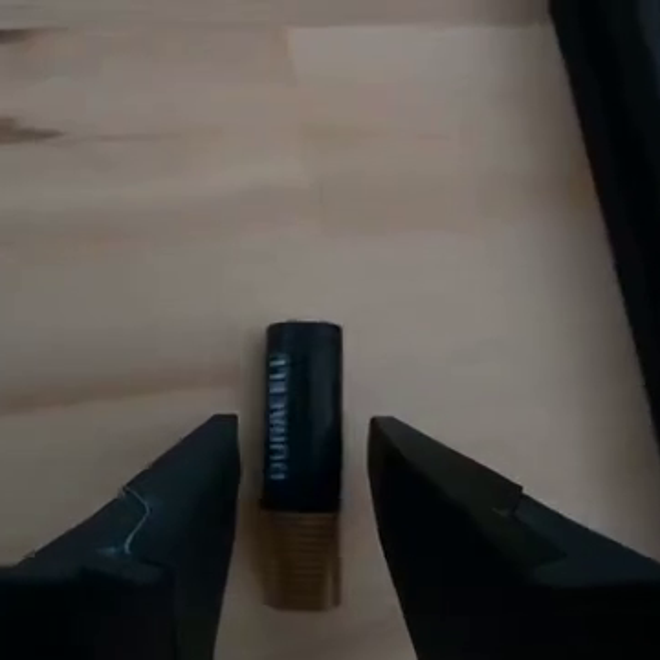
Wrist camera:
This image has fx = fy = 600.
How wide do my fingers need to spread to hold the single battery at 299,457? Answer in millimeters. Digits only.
13

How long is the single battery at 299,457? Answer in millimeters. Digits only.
49

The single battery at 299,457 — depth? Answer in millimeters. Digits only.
99

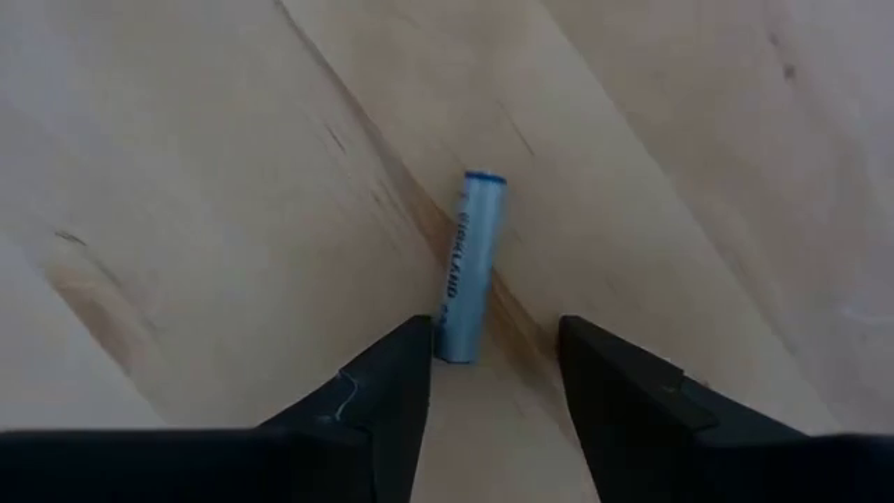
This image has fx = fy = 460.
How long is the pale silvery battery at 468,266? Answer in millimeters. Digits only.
42

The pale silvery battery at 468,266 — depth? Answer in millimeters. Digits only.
100

